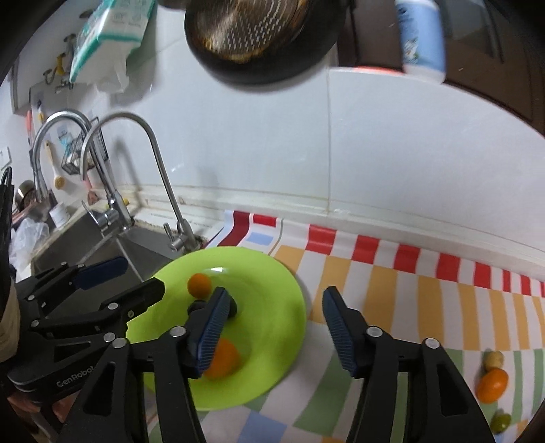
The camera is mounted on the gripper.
The point at <335, 164> lies at roughly 26.1cm from the camera.
Comparing the point at <180, 167> and the point at <418, 284>, the smaller distance from the camera belongs to the point at <418, 284>.
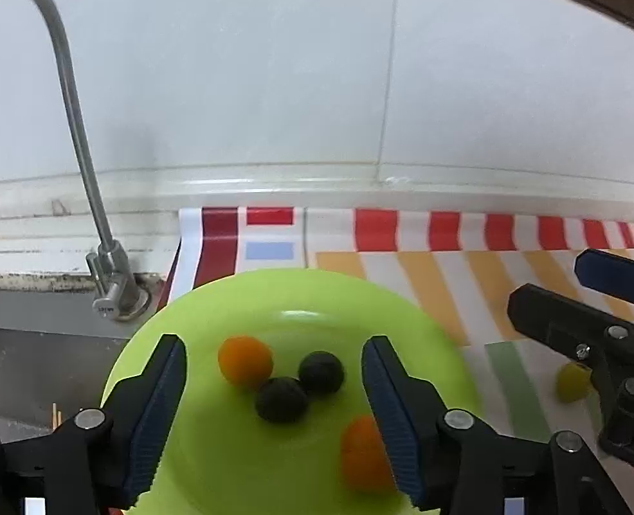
The point at <137, 49> lies at roughly 25.5cm from the camera.
Comparing the point at <274, 493> and the point at <46, 339>, the smaller distance from the camera belongs to the point at <274, 493>.
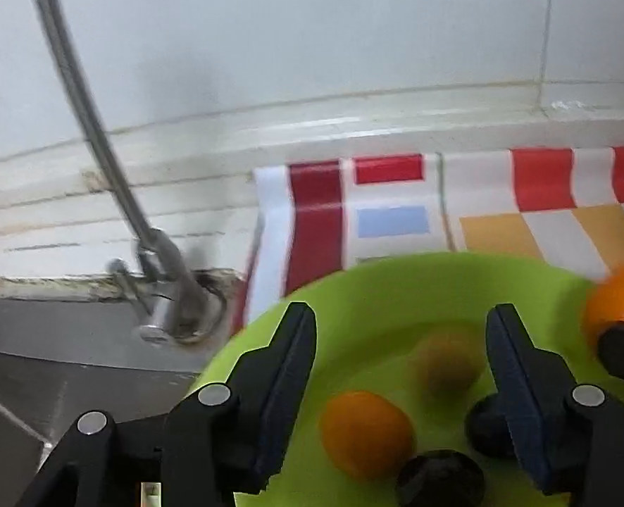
The point at <621, 353> lies at roughly 10.3cm from the camera.
Comparing the point at <240, 63> and the point at <341, 387>, the smaller distance from the camera belongs to the point at <341, 387>.
